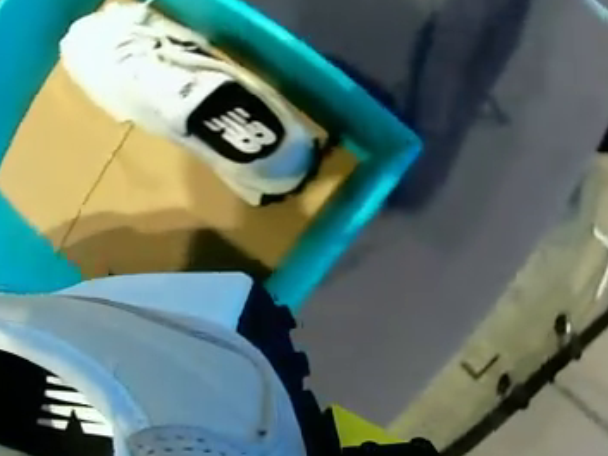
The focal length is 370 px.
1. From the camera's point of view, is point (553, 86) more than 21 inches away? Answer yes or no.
no
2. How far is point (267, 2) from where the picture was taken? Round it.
I'd say 0.34 metres.
